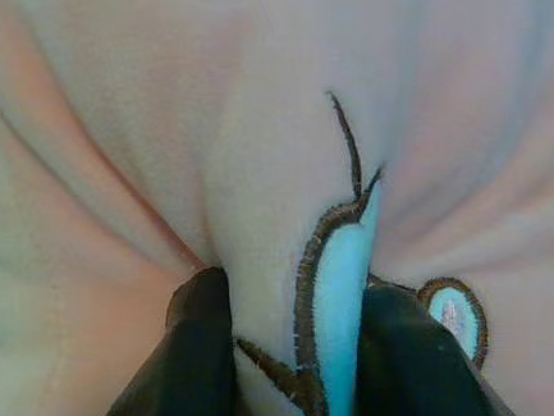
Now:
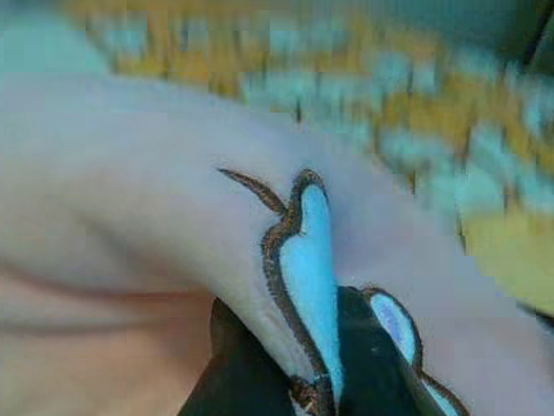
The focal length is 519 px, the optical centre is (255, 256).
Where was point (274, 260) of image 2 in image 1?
moved
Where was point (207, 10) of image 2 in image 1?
out of view
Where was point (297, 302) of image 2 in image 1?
moved
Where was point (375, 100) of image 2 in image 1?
out of view
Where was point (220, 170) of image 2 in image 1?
moved
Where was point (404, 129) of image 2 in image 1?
out of view
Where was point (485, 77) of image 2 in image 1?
out of view
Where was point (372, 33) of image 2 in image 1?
out of view
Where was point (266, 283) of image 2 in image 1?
moved
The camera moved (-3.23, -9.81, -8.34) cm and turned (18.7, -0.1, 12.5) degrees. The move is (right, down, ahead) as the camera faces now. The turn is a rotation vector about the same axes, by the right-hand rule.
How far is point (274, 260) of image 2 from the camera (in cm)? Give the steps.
Same point in image 1: it moved, so can't triangulate
Estimated depth ~ 7.1 cm
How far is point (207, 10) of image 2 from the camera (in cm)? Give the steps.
Same point in image 1: out of view, so can't triangulate
Estimated depth ~ 100.8 cm
